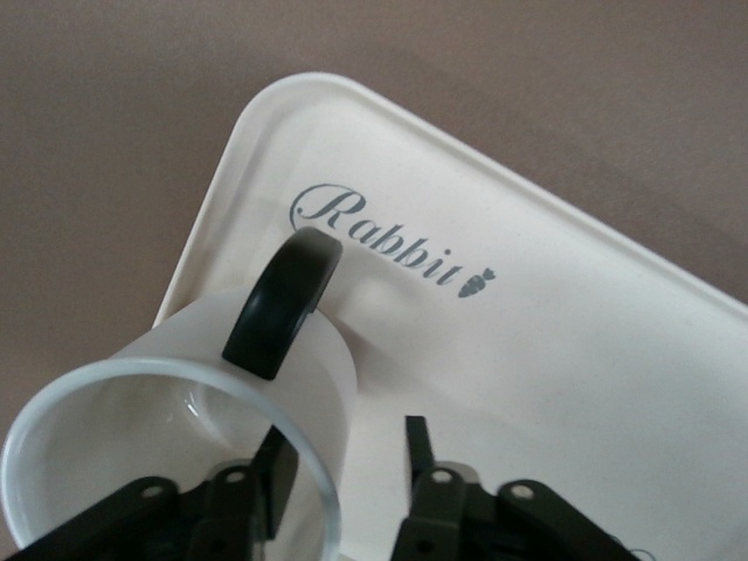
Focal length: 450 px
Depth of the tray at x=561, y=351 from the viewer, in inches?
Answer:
Depth: 7.6 in.
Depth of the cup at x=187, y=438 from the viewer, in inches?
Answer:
Depth: 8.0 in.
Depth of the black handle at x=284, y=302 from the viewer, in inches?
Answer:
Depth: 4.7 in.
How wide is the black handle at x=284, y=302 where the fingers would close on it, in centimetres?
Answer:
About 1.6 cm.
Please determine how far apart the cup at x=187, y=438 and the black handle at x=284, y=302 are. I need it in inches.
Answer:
roughly 4.9 in
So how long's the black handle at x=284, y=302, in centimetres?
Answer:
I'd guess 4.7 cm.
